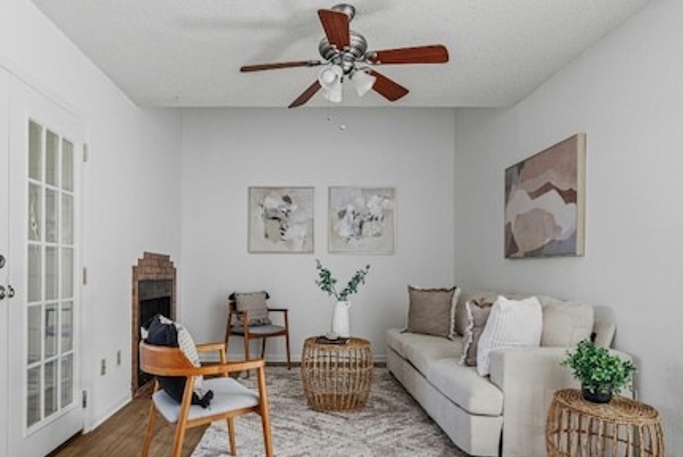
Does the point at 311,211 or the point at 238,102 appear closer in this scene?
the point at 238,102

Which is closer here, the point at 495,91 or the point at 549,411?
the point at 549,411

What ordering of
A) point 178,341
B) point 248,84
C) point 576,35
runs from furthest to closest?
point 248,84, point 576,35, point 178,341

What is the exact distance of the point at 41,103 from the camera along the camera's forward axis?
2693 millimetres

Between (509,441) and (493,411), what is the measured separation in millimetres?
179

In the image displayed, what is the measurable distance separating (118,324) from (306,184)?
2.72 meters

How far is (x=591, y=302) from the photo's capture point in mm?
3167

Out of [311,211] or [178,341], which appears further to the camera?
[311,211]

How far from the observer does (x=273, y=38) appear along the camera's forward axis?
3010 mm

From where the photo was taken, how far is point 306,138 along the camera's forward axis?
5787 millimetres

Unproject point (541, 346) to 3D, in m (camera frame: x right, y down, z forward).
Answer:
(1.14, 0.68, 2.95)

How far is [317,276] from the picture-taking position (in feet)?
18.6

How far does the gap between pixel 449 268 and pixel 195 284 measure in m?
2.90

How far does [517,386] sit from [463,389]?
0.28m

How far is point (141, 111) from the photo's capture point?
14.3 ft

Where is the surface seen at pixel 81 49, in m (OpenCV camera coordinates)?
(-1.61, -1.10, 3.12)

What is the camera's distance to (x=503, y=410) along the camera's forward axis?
2.63 meters

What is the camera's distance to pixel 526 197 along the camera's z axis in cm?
402

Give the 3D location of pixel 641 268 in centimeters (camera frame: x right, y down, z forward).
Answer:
(156, 22, 272)

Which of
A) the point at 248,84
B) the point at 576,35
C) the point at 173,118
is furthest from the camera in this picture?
the point at 173,118

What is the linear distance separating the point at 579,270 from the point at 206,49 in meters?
2.72

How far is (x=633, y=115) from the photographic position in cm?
284

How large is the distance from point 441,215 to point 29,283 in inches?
171
